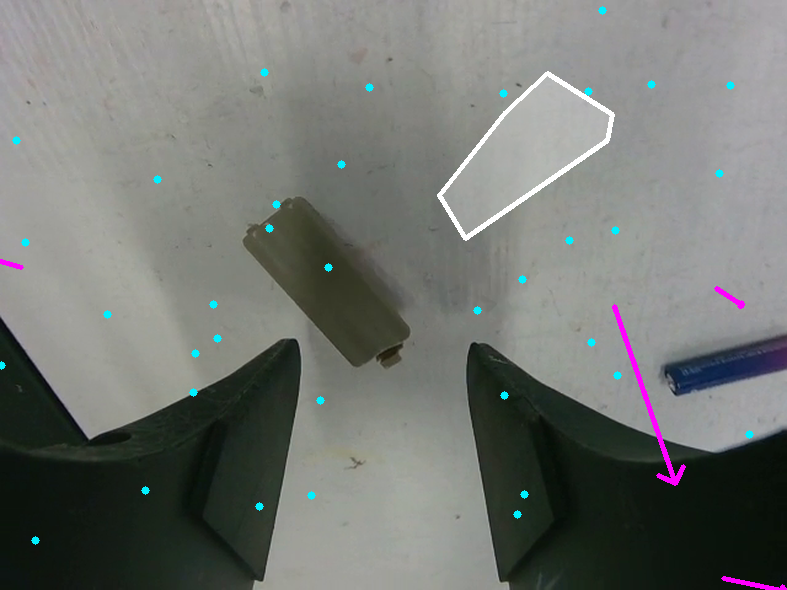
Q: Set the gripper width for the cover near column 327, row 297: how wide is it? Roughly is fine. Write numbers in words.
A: Twenty-one millimetres
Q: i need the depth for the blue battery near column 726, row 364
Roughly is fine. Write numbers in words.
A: One hundred sixty-five millimetres
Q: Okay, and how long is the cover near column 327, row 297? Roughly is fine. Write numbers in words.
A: Sixty-one millimetres
